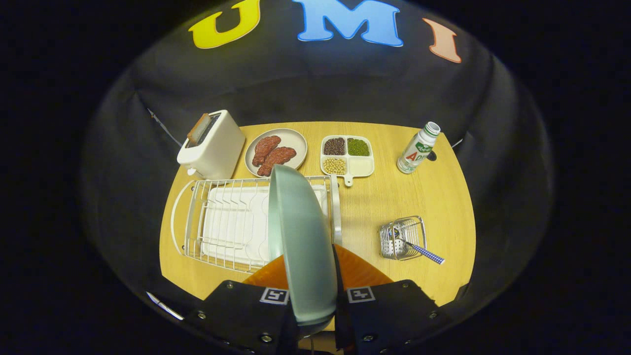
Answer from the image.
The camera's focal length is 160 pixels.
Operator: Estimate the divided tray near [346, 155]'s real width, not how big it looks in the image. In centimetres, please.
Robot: I'd estimate 16.1 centimetres.
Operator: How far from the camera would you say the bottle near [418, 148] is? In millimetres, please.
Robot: It's 338 millimetres away.
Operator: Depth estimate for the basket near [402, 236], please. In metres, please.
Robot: Estimated at 0.338 metres.
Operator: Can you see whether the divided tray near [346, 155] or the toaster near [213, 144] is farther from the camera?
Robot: The farther one is the divided tray.
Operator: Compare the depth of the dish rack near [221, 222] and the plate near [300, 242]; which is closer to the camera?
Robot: The plate, by the look of it.
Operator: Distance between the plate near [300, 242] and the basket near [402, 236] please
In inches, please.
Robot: Close to 13.9 inches.
